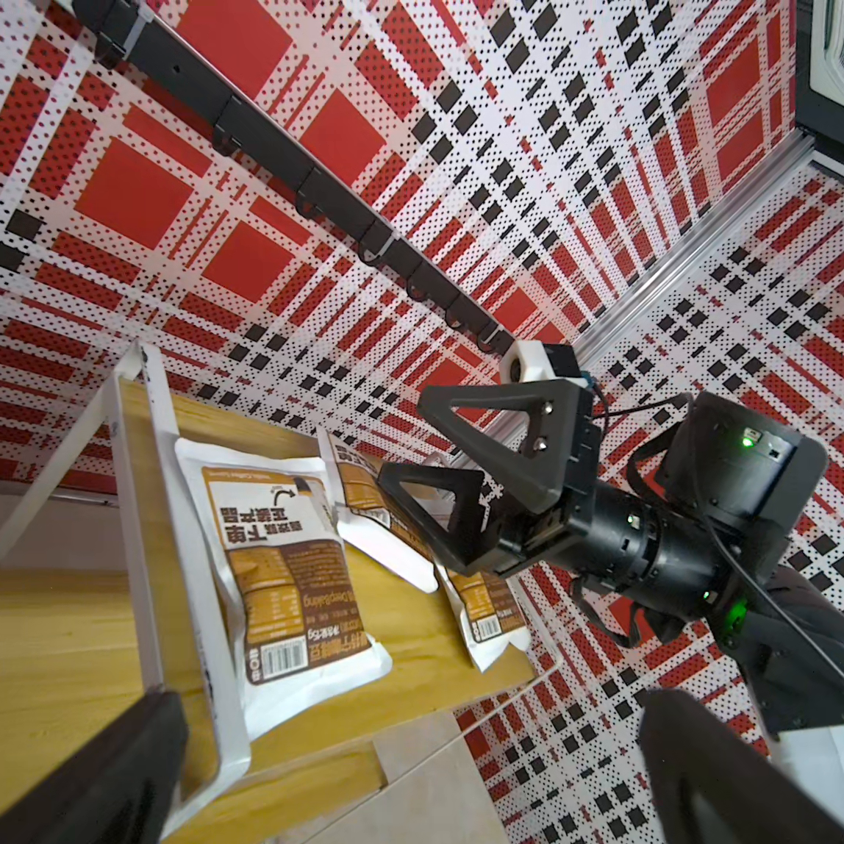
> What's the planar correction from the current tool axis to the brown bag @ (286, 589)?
5.4 centimeters left / 6.5 centimeters down
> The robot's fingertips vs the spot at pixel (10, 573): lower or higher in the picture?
lower
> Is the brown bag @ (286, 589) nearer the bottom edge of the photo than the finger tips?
no
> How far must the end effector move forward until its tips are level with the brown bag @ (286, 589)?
10.2 centimeters
